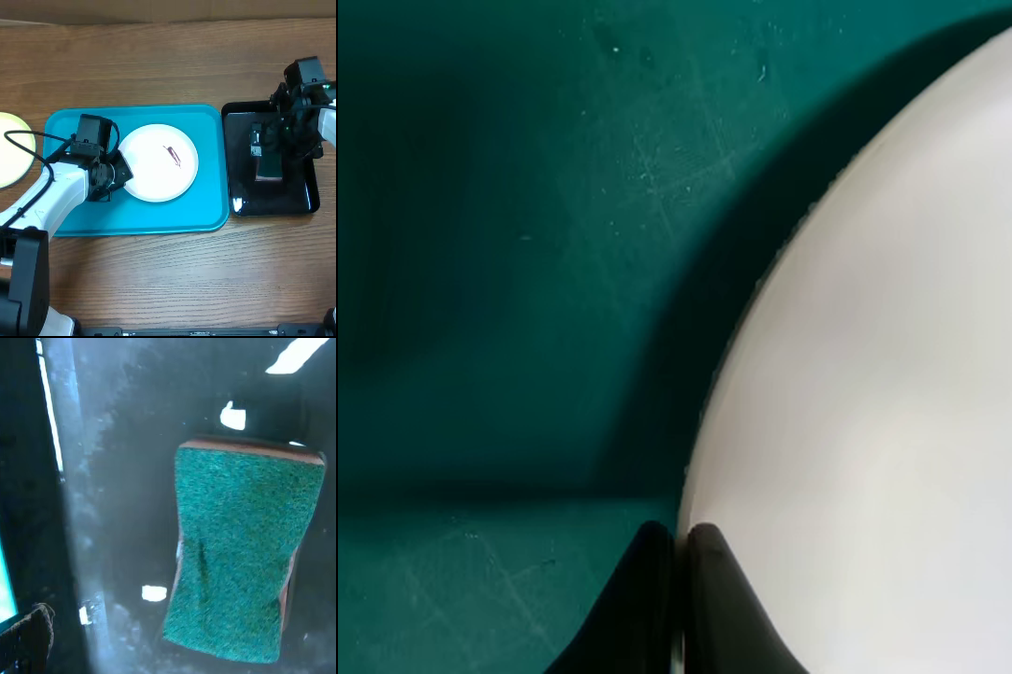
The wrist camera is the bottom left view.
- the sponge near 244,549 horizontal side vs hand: Right
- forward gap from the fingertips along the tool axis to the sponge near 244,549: 3.4 cm
